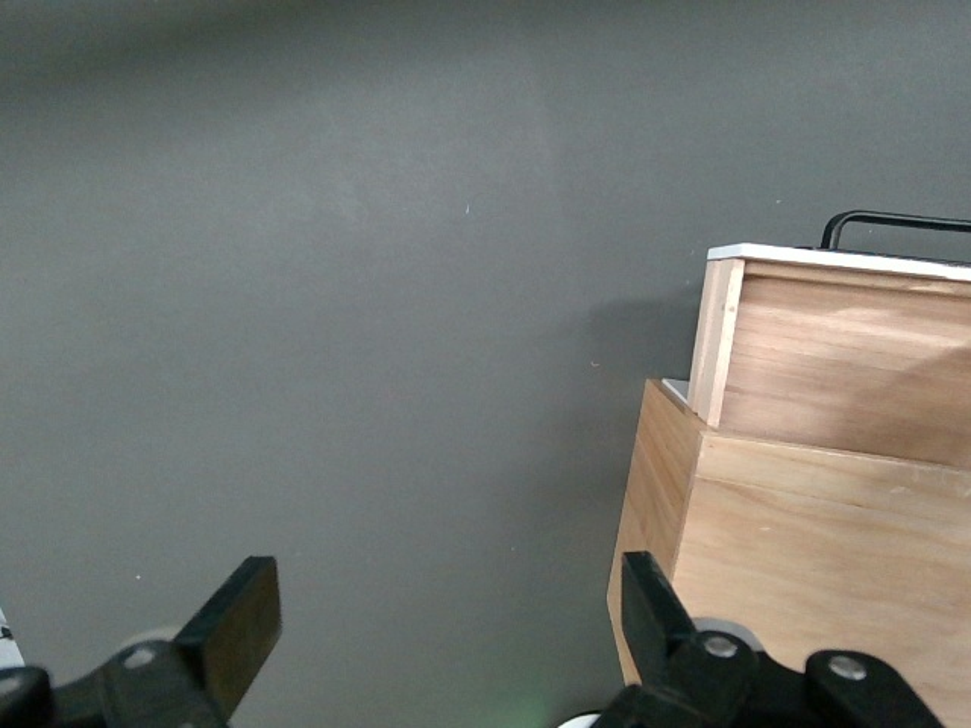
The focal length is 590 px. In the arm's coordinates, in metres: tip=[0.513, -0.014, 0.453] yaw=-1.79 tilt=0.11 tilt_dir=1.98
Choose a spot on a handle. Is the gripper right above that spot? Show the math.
Handle: at (857, 216)
Going straight down, the gripper lands at: (518, 364)
Error right in the picture ≈ 0.254 m
Error up in the picture ≈ 0.129 m
Picture right, in the arm's axes = (cos(yaw), sin(yaw)) = (cos(-1.79), sin(-1.79)) = (-0.217, -0.976)
Picture up, in the arm's axes = (-sin(yaw), cos(yaw)) = (0.976, -0.217)
Move = error right × picture right + error up × picture up = 0.254 × (-0.217, -0.976) + 0.129 × (0.976, -0.217) = (0.071, -0.276) m
New position = tip + move = (0.513, -0.014) + (0.071, -0.276) = (0.584, -0.290) m
Distance to move = √(0.071² + (-0.276)²) = 0.285 m
Lined up (within 0.02 m)? 0.285 ≥ 0.02, so no
